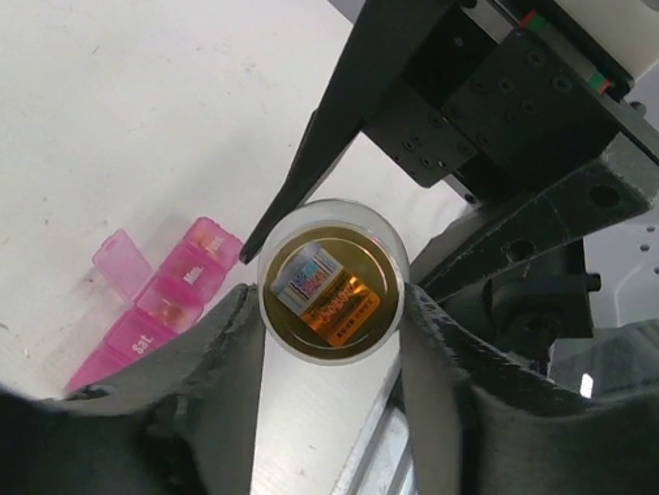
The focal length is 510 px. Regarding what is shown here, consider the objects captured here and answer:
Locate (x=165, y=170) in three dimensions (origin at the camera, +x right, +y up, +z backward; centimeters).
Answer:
(-12.5, 5.9, -38.8)

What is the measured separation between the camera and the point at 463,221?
0.197 metres

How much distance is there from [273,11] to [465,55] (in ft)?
1.398

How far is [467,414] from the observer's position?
74mm

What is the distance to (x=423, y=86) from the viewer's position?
17.7 cm

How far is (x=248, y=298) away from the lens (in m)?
0.130

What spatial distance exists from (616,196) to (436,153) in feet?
0.244

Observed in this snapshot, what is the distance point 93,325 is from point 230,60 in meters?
0.273

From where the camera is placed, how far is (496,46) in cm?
15.0

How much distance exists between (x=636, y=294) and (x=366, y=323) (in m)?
0.269

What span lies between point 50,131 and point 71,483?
0.365 meters

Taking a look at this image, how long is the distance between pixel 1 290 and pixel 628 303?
38.9cm

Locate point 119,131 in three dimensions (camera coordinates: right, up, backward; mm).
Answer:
(-158, 87, -382)

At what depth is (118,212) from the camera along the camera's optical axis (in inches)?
14.01

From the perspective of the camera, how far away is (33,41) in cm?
37.7

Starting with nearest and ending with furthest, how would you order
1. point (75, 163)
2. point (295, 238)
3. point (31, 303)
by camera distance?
point (295, 238), point (31, 303), point (75, 163)

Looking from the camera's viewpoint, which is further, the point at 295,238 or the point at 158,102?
the point at 158,102

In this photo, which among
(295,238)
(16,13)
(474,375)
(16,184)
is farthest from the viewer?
(16,13)

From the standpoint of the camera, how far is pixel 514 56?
142 mm

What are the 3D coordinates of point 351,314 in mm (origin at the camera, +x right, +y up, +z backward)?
(6, -17, -134)

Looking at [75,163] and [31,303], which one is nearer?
[31,303]

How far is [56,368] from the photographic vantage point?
0.298 meters

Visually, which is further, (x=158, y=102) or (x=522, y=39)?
(x=158, y=102)
